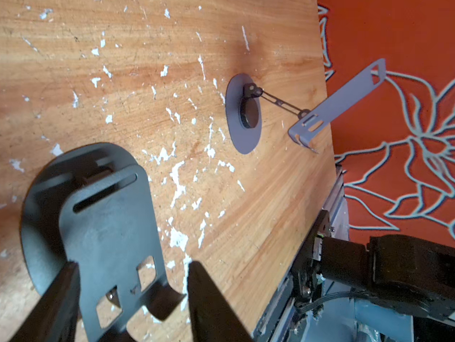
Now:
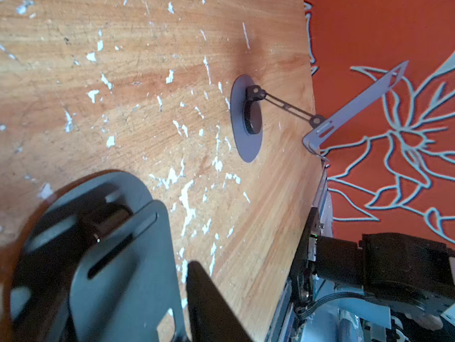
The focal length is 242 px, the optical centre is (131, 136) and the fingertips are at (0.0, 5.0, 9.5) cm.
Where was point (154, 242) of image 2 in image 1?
[135, 197]
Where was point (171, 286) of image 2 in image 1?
[151, 238]
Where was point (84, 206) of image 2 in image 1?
[81, 165]
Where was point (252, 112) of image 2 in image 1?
[248, 108]
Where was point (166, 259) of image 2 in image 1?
[146, 214]
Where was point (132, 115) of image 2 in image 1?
[128, 100]
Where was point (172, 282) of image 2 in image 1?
[152, 235]
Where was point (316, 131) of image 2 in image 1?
[302, 124]
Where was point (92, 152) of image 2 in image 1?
[93, 125]
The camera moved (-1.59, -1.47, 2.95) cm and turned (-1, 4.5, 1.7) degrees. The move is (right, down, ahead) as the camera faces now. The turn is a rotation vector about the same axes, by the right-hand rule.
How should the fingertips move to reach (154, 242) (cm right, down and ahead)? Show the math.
In image 1: (135, 197)
Lens distortion: small
With the camera's turn undone = (135, 197) rotated by (1, -4.5, -1.7) degrees = (118, 193)
Shift in y = 193 - 242 = -49 px
Pixels from centre = 193 - 136 = 57 px
Depth = (focal length * move down - pixels from centre * move ahead) / shift = (242 * (-1.47) - 57 * 2.95) / (-49) = (-355.74 - 168.15) / (-49) = -523.89 / (-49) = 10.7 cm
Right of the camera ~ 1.0 cm
Down from the camera ~ 4.4 cm
From the fingertips = (right, down, depth) - fingertips = (1.0, 4.4, 10.7) - (0.0, 5.0, 9.5) = (1.0, -0.6, 1.2) cm
Would closing now pinch that exact spot? maybe
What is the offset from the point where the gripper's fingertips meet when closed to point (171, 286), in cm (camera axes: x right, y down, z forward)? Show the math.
In image 1: (151, 238)
Lens distortion: small
With the camera's turn undone = (151, 238) rotated by (1, -4.5, -1.7) degrees = (135, 232)
Shift in y = 232 - 286 = -54 px
Pixels from centre = 232 - 136 = 96 px
Depth = (focal length * move down - pixels from centre * move ahead) / shift = (242 * (-1.47) - 96 * 2.95) / (-54) = (-355.74 - 283.2) / (-54) = -638.94 / (-54) = 11.8 cm
Right of the camera ~ 2.0 cm
Down from the camera ~ 6.9 cm
From the fingertips = (right, down, depth) - fingertips = (2.0, 6.9, 11.8) - (0.0, 5.0, 9.5) = (2.0, 1.9, 2.3) cm
Would closing now pinch that exact spot? no
